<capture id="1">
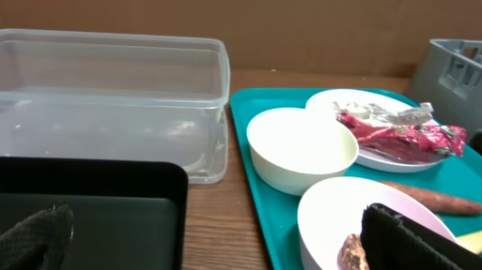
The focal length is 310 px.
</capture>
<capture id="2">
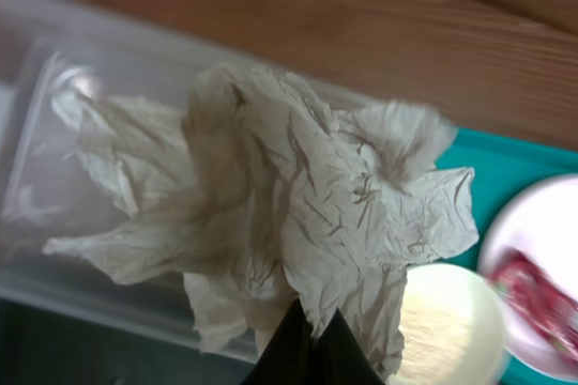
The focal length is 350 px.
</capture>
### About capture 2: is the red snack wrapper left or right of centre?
right

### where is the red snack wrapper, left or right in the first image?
right

